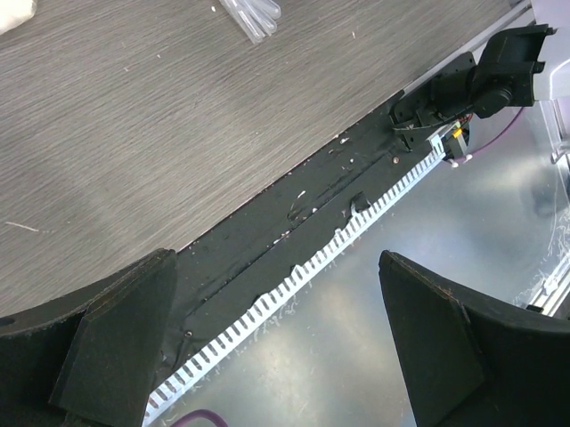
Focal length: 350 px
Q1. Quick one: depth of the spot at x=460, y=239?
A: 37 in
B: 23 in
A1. B

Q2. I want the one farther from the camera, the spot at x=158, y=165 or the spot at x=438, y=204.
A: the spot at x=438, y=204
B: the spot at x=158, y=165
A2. A

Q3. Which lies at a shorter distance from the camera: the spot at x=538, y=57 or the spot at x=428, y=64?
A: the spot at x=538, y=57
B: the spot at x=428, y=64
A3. A

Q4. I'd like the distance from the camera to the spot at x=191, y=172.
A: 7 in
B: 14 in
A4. B

